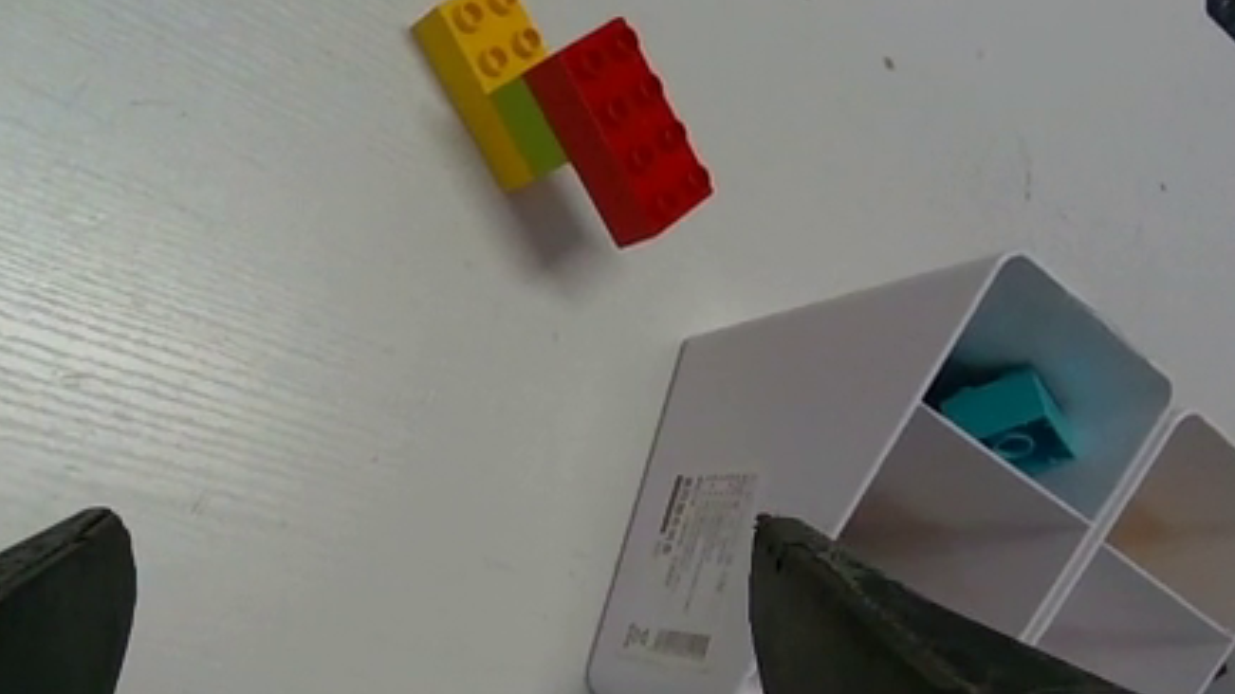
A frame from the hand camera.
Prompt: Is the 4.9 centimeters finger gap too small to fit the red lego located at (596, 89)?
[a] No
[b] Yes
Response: [a] No

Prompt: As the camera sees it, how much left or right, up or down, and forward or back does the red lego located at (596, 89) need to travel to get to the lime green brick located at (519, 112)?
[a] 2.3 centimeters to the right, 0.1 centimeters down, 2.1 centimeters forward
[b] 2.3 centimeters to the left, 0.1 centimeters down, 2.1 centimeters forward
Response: [b] 2.3 centimeters to the left, 0.1 centimeters down, 2.1 centimeters forward

